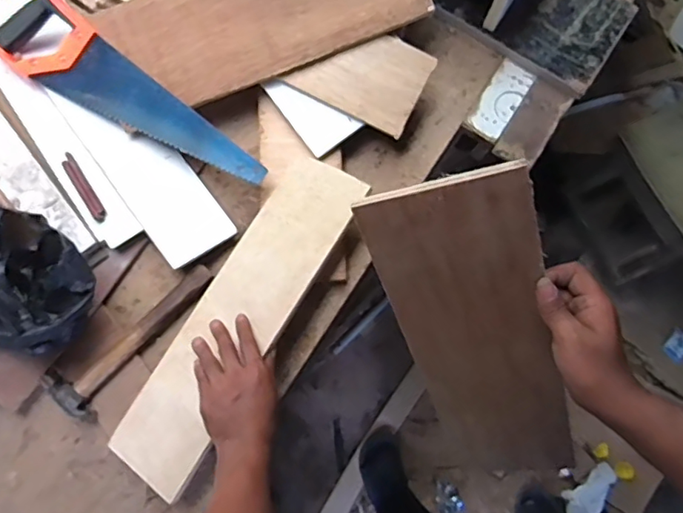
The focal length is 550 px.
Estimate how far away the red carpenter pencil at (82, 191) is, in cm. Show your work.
Opposite edges: (65, 154), (104, 219)
True span parallel to the image plane ~ 10.4 cm
Span in the image = sqrt((104 - 65)**2 + (219 - 154)**2) = 76 px
Distance = focal length * true span / span in the image = 550 * 10.4 / 76 = 75.3 cm
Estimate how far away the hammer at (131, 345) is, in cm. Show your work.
Opposite edges: (198, 264), (69, 415)
True span parallel to the image plane ~ 26.6 cm
Span in the image = sqrt((198 - 69)**2 + (415 - 264)**2) = 199 px
Distance = focal length * true span / span in the image = 550 * 26.6 / 199 = 73.5 cm
